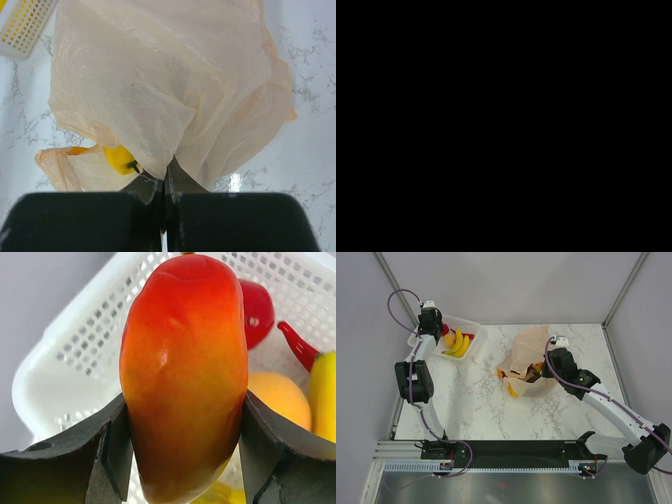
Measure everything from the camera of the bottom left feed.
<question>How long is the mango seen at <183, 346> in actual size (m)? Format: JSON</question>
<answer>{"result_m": 0.116}</answer>
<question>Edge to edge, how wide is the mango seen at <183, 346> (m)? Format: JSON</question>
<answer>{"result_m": 0.055}</answer>
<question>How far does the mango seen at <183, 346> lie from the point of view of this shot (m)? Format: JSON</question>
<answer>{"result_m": 0.102}</answer>
